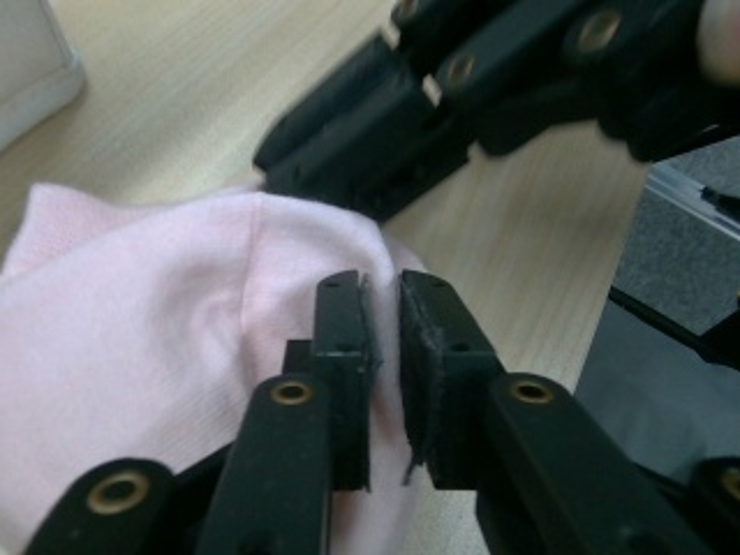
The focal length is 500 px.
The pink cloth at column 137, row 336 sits 7.9 cm from the camera.
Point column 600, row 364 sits 19.3 cm from the camera.
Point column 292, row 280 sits 9.4 cm from the camera.
